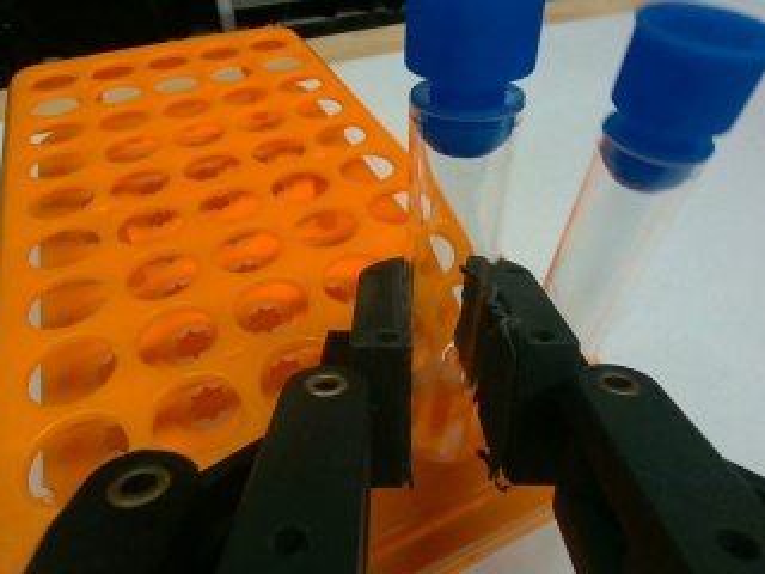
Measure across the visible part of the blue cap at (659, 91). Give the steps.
Real size ≈ 1.4 cm
Edge pixels: (618, 79), (737, 116)
Apparent size = sqrt((737 - 618)^2 + (116 - 79)^2) = 125 px
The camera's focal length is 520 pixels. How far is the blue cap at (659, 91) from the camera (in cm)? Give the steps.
Depth = focal length * real size / apparent size = 520 * 1.4 / 125 = 5.8 cm
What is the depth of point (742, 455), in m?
0.151
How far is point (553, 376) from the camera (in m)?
0.067
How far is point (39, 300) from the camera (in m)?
0.130
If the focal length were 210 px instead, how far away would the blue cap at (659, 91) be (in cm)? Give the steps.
Depth = focal length * real size / apparent size = 210 * 1.4 / 125 = 2.4 cm
